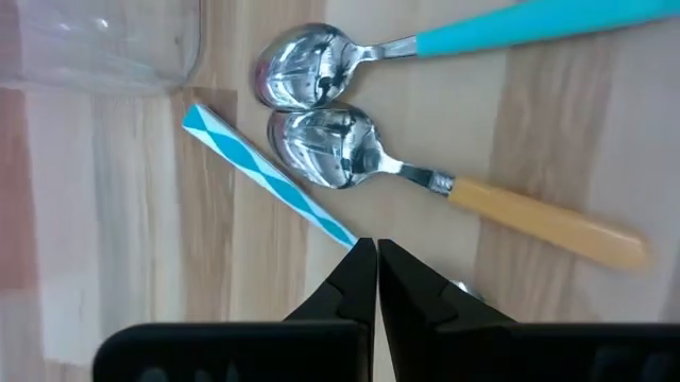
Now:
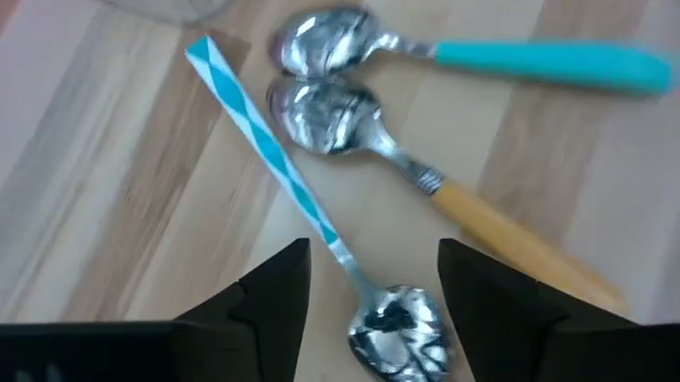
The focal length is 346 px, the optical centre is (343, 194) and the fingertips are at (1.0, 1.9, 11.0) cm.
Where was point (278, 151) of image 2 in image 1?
[297, 192]
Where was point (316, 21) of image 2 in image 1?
[289, 50]
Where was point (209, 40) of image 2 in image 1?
[199, 107]
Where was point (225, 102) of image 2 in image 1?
[235, 162]
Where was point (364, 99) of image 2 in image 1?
[356, 117]
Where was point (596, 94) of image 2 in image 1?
[600, 34]
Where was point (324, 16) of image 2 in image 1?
[295, 42]
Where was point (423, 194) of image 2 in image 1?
[440, 196]
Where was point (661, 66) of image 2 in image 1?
out of view
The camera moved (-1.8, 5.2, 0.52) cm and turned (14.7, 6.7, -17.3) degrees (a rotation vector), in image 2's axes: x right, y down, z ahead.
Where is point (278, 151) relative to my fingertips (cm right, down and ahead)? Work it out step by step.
Match in image 1: (297, 192)
Lens distortion: small
With the camera's turn undone = (297, 192) rotated by (-14.7, -6.7, 17.3) degrees = (243, 261)
Parallax in y = 261 − 151 = 110 px
Pixels from centre = 261 − 194 = 67 px
Depth = (focal length × move down − pixels from centre × move ahead) / parallax = (346 × 5.2 − 67 × 0.52) / 110 = (1799.2 − 34.84) / 110 = 1764.36 / 110 = 16.0 cm
Right of the camera = (x − centre x) × depth / focal length = (278 − 343) × 16.0 / 346 = -3.0 cm
Down from the camera = (y − centre y) × depth / focal length = (151 − 194) × 16.0 / 346 = -2.0 cm
From the fingertips = (right, down, depth) − fingertips = (-3.0, -2.0, 16.0) − (1.0, 1.9, 11.0) = (-4.0, -3.9, 5.0) cm
If I closed now, would that point be between the fingertips? no
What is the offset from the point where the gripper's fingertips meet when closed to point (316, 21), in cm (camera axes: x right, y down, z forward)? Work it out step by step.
Match in image 1: (289, 50)
Lens distortion: small
With the camera's turn undone = (289, 50) rotated by (-14.7, -6.7, 17.3) degrees = (283, 129)
Parallax in y = 129 − 21 = 108 px
Pixels from centre = 129 − 194 = -65 px
Depth = (focal length × move down − pixels from centre × move ahead) / parallax = (346 × 5.2 − (-65) × 0.52) / 108 = (1799.2 − (-33.8)) / 108 = 1833 / 108 = 17.0 cm
Right of the camera = (x − centre x) × depth / focal length = (316 − 343) × 17.0 / 346 = -1.3 cm
Down from the camera = (y − centre y) × depth / focal length = (21 − 194) × 17.0 / 346 = -8.5 cm
From the fingertips = (right, down, depth) − fingertips = (-1.3, -8.5, 17.0) − (1.0, 1.9, 11.0) = (-2.3, -10.4, 6.0) cm
If I closed now, would that point be between the fingertips? no
